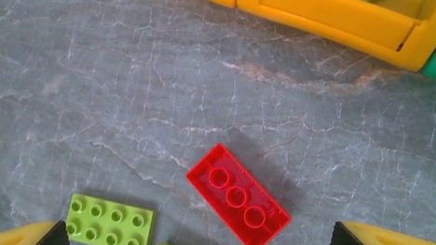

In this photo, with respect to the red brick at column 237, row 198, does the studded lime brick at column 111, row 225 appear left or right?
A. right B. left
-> B
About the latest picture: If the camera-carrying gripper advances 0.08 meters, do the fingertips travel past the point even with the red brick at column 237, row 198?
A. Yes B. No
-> B
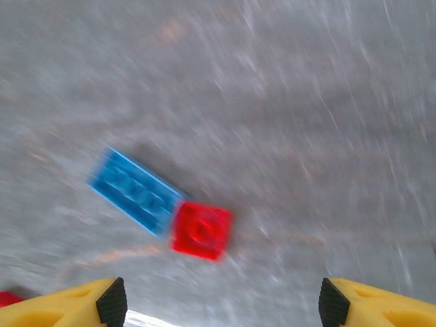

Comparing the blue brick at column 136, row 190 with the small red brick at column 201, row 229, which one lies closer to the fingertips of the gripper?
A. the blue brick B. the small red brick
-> B
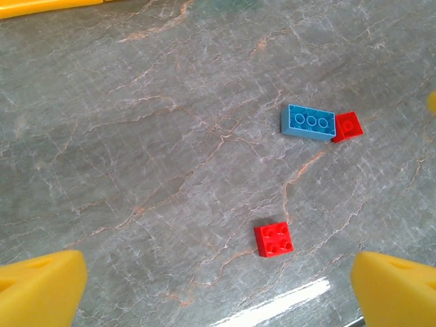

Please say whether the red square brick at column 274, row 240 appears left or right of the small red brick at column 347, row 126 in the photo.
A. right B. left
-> B
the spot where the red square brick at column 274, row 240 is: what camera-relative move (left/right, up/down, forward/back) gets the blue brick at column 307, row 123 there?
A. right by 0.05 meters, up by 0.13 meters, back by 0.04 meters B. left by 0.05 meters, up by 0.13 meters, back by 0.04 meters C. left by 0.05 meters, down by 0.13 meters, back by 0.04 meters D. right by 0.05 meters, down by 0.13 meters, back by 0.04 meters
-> C
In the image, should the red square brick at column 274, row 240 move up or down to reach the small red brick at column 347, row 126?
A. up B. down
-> A
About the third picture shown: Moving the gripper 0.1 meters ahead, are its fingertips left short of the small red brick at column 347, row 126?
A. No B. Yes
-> B
